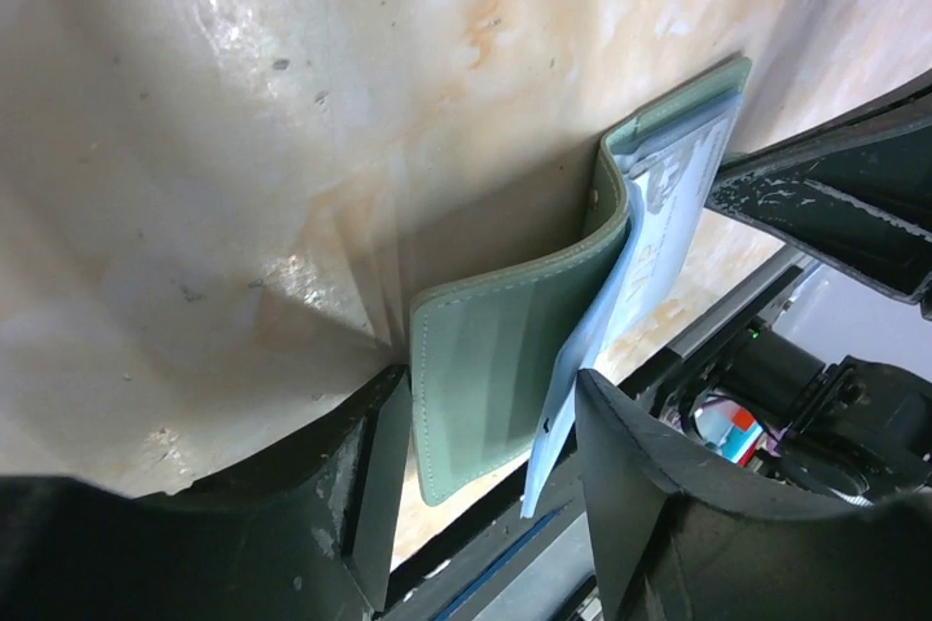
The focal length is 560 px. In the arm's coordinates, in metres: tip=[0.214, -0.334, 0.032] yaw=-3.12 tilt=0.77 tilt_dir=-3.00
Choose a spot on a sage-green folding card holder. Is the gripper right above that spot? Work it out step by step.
Sage-green folding card holder: at (501, 349)
Where the gripper would land: (489, 383)
Gap right in the picture ≈ 0.003 m
Gap up in the picture ≈ 0.012 m
Picture right, in the arm's axes = (cos(yaw), sin(yaw)) = (cos(-3.12), sin(-3.12)) = (-1.000, -0.022)
Picture up, in the arm's axes = (-sin(yaw), cos(yaw)) = (0.022, -1.000)
Move = gap right × picture right + gap up × picture up = 0.003 × (-1.000, -0.022) + 0.012 × (0.022, -1.000) = (-0.003, -0.012) m
Target = tip + move = (0.214, -0.334) + (-0.003, -0.012) = (0.211, -0.346) m
Length of the move = √((-0.003)² + (-0.012)²) = 0.012 m
Lined up (within 0.02 m)? 0.012 < 0.02, so yes
